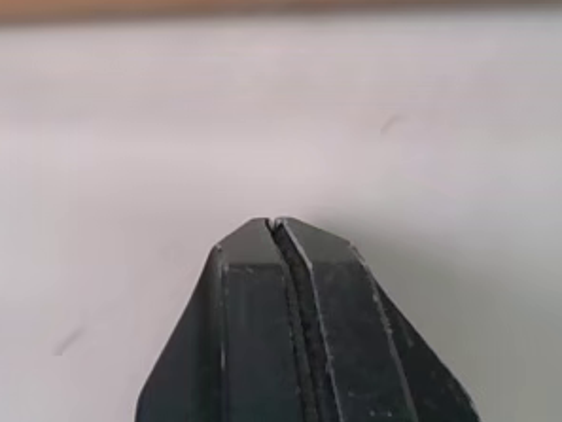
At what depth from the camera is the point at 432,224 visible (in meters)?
0.105

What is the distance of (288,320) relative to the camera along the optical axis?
0.070 metres

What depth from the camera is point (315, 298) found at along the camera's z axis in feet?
0.239

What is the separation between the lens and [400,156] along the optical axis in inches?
4.38

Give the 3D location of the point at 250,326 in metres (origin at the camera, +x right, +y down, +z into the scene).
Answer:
(-0.003, 0.011, 0.069)

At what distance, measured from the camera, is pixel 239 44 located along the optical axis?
121mm

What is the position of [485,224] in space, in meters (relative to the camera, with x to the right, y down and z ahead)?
(0.028, 0.002, 0.106)

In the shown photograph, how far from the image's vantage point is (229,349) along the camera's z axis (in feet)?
0.218

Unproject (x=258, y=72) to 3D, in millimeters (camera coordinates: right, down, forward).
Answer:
(-4, -22, 118)

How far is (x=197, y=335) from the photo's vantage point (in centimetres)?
7.2

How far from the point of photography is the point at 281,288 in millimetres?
73

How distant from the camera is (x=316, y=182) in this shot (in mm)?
109
